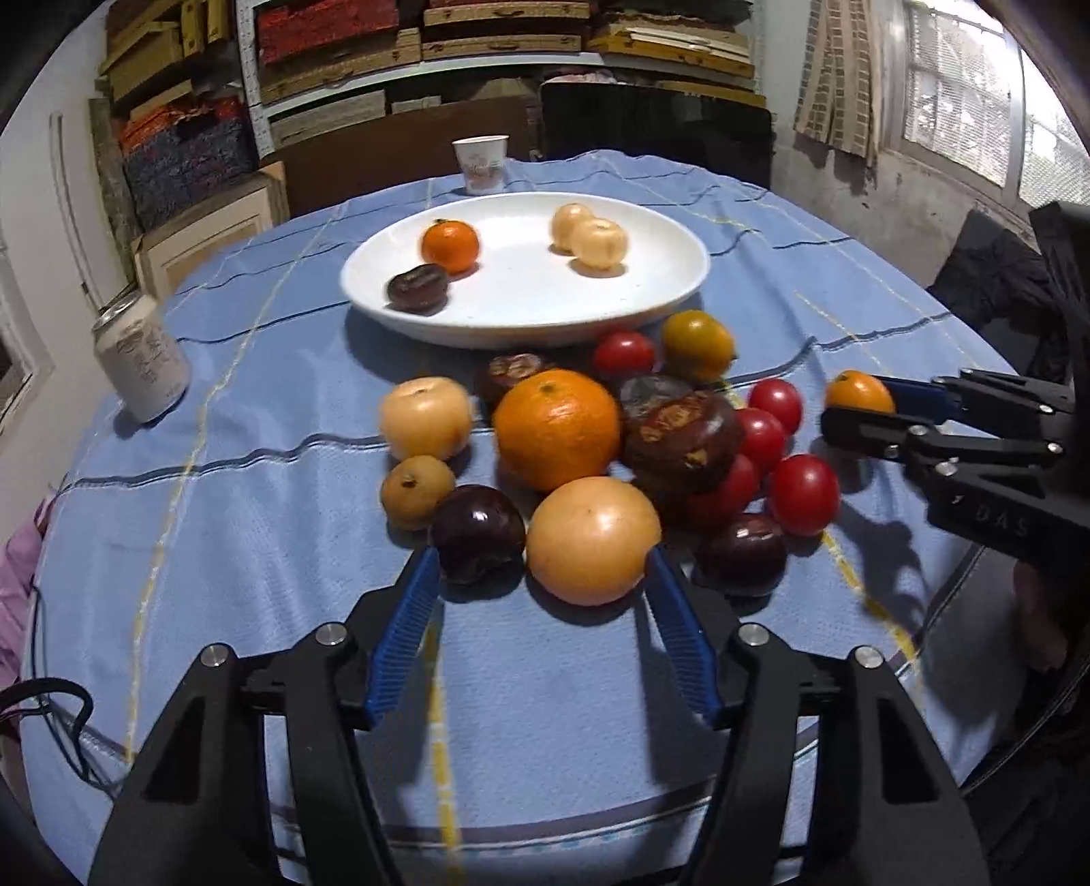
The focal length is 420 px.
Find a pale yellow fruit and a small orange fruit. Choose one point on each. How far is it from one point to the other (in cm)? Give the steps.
Pale yellow fruit: at (426, 416), depth ≈ 15.5 cm
Small orange fruit: at (558, 422), depth ≈ 14.1 cm
Difference in the image plane ≈ 4.9 cm
Depth difference = 15.5 − 14.1 = 1.4 cm
Total distance = √(difference in the image plane² + depth difference²) = √(4.9² + 1.4²) = 5.1 cm
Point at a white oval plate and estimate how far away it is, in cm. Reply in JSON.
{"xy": [524, 294], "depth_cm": 26.4}
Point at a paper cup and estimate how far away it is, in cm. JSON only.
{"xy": [482, 155], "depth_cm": 45.3}
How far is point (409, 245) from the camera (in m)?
0.31
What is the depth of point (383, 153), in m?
1.02
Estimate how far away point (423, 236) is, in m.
0.27
